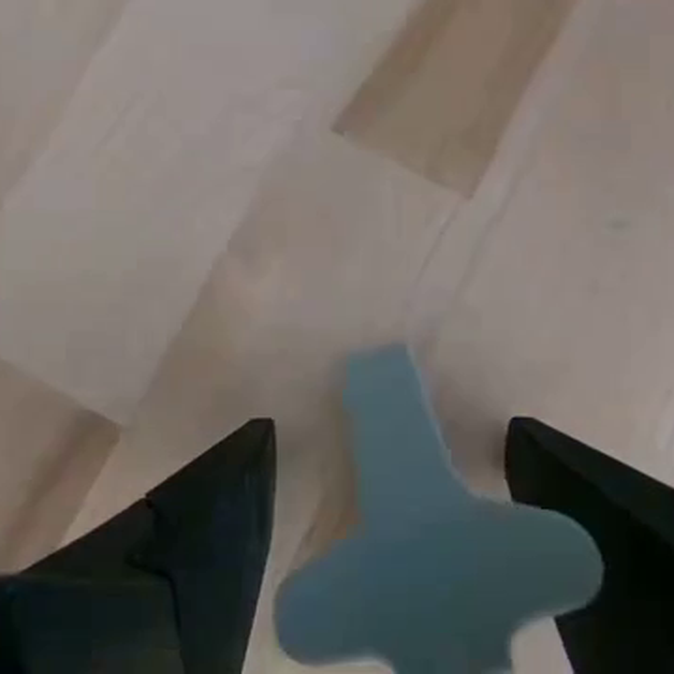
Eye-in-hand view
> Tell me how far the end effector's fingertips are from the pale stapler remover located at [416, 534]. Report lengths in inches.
1.5
